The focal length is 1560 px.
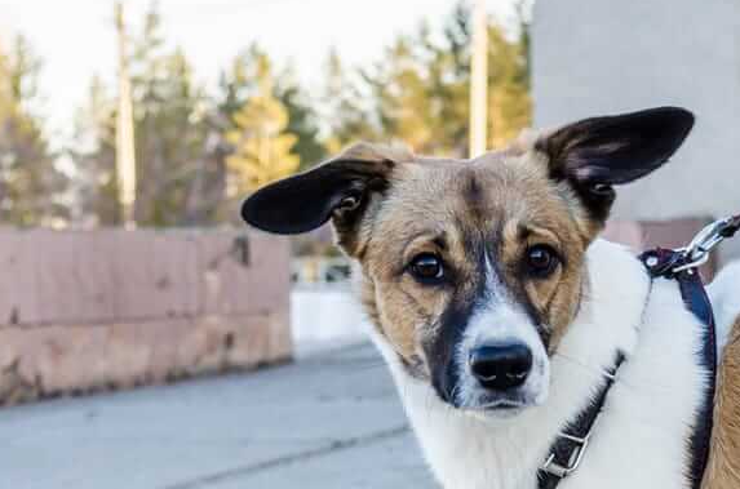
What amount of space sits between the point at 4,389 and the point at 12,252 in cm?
111

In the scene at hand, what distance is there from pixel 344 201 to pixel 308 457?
5.01 metres

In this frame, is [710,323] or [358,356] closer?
[710,323]

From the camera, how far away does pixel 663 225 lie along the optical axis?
1055 centimetres

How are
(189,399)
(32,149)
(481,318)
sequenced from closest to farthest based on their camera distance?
(481,318)
(189,399)
(32,149)

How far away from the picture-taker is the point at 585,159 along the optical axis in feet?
11.6

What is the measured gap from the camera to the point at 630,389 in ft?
10.5

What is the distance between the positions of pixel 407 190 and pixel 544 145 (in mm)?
332

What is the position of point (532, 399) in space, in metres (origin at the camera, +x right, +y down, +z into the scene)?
(0.32, 0.31, 3.07)

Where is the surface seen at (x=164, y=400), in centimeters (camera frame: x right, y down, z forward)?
(-162, 124, 1247)

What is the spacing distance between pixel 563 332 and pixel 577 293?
10 centimetres

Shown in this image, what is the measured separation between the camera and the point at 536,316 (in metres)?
3.19

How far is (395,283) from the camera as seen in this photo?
3.44m

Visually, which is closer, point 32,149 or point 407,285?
point 407,285

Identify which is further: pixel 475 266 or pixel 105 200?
pixel 105 200

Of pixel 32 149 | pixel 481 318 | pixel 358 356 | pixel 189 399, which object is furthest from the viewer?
pixel 32 149

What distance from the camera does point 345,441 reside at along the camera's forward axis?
9.06m

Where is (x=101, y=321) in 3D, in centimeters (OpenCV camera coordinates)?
(-230, 66, 1357)

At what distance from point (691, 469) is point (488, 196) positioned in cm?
74

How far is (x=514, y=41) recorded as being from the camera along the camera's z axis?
2815 inches

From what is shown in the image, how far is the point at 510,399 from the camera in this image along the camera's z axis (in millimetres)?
3064

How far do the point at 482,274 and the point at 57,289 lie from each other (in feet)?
33.7

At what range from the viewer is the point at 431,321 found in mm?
3325
